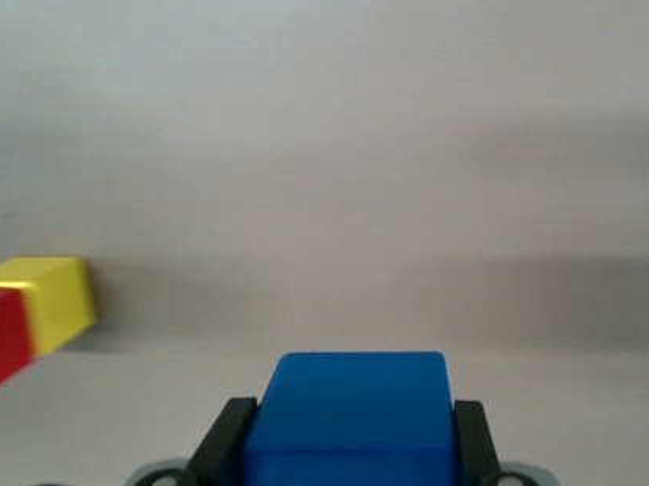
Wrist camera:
Locate any block with one point.
Answer: <348, 464>
Using depth, how far is pixel <496, 358> from pixel <436, 287>? Answer in a sentence.
Answer: Measured in 3D, the distance from pixel <496, 358> to pixel <436, 287> is 60 mm.
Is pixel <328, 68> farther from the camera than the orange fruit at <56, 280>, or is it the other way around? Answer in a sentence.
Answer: I don't see an orange fruit.
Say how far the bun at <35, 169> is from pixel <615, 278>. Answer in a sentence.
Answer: I can't spot any bun.
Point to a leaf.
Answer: I don't see any leaf in this image.
